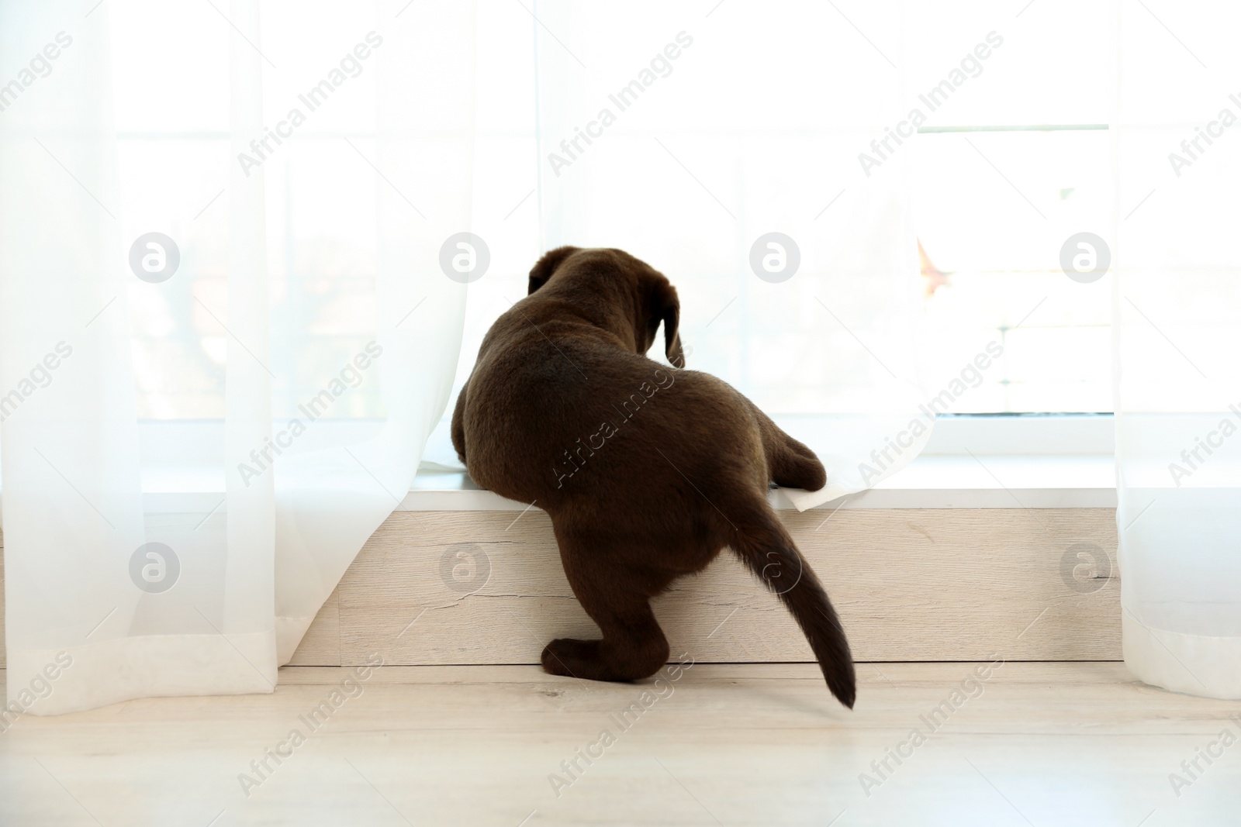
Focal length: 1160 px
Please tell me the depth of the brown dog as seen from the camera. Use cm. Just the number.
105.0
